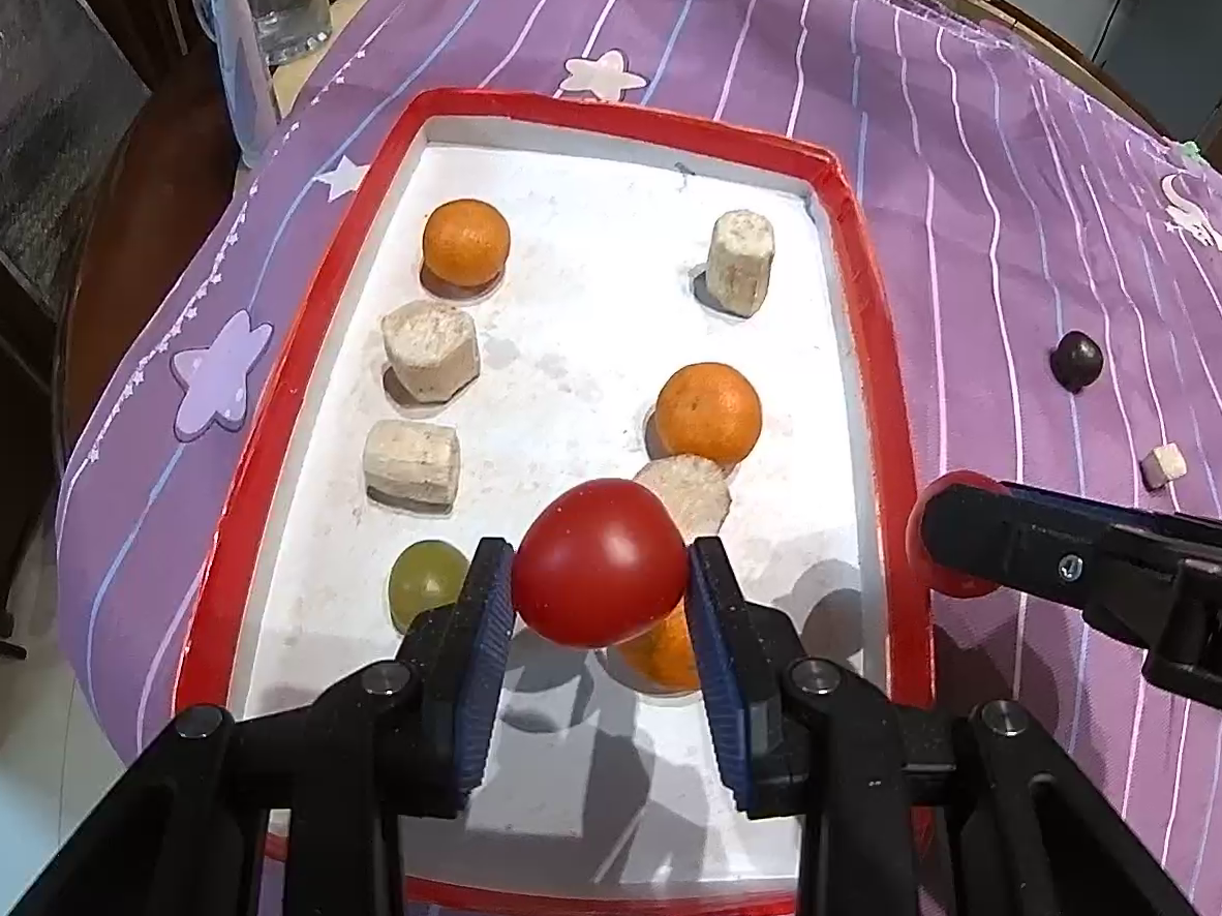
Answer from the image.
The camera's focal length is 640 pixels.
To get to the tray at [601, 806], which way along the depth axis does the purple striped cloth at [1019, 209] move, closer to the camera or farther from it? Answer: closer
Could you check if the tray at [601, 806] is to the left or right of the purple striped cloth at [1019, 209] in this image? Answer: left
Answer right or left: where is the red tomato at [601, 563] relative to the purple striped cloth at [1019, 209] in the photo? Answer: left
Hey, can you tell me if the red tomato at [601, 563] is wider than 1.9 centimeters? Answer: Yes
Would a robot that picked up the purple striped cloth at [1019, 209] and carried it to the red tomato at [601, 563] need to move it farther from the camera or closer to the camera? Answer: closer
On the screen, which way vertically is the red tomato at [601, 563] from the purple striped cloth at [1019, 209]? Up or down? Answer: down
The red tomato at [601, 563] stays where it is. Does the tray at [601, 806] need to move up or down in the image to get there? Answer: up
